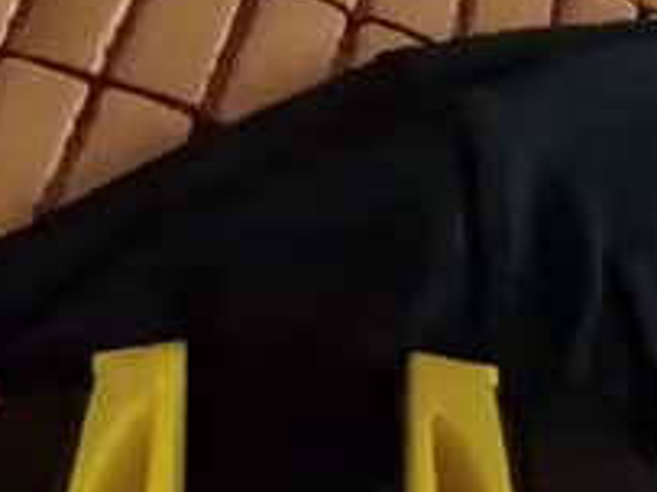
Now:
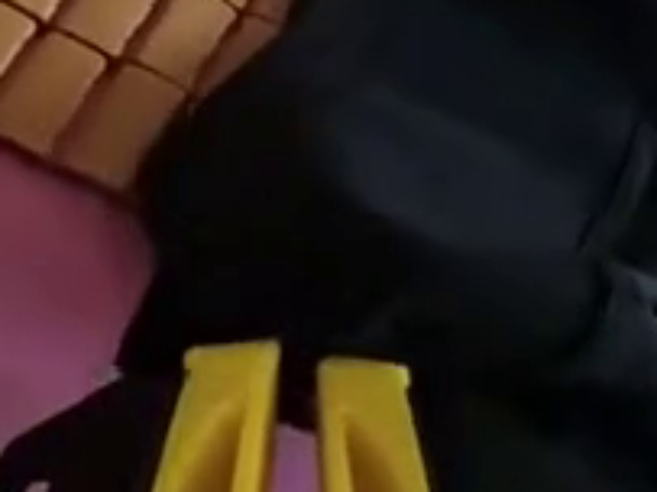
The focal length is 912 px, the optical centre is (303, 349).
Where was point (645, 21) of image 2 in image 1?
moved
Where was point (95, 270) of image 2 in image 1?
out of view
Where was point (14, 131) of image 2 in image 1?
out of view
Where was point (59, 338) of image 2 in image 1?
out of view
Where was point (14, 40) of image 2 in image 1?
out of view
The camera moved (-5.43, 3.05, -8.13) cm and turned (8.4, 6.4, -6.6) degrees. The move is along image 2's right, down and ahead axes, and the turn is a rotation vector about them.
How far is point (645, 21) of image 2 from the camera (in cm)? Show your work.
Same point in image 1: it moved, so can't triangulate
Depth ≈ 32.8 cm
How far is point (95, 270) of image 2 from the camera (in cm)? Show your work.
Same point in image 1: out of view, so can't triangulate
Depth ≈ 27.6 cm
